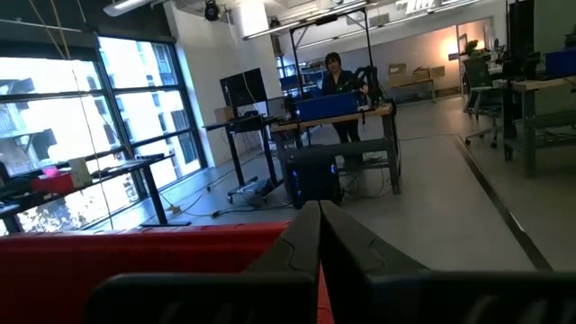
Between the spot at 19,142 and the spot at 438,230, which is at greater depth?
The spot at 19,142
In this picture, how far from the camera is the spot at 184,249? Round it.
0.3 meters
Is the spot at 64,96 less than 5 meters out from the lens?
Yes
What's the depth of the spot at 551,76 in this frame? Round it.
2.4 meters
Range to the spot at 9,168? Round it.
3.0 meters
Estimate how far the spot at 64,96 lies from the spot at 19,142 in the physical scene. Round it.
0.7 meters
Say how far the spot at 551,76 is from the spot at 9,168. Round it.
5.2 meters
